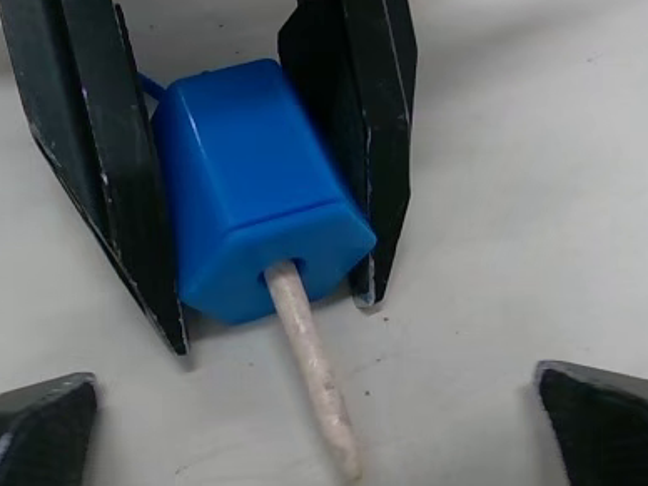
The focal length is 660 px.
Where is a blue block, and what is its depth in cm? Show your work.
Location: (258, 196)
Edge pixels: (173, 214), (332, 162)
Apparent size = sqrt((332 - 173)**2 + (214 - 162)**2) = 167 px
Real size ~ 2.5 cm
Depth = focal length * real size / apparent size = 660 * 2.5 / 167 = 9.9 cm
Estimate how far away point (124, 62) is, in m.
0.092
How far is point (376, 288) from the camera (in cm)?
11.0
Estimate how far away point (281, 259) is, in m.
0.096
